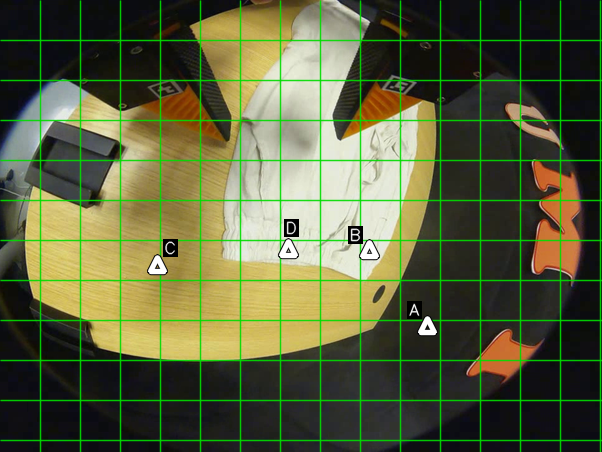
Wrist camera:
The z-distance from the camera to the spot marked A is 43.5 centimeters.
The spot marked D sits 22.0 centimeters from the camera.
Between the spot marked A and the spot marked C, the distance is 65.6 centimeters.
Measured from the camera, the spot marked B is 33.2 centimeters away.
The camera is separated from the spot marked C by 13.9 centimeters.
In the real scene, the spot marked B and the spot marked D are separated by 17.5 centimeters, point to point.
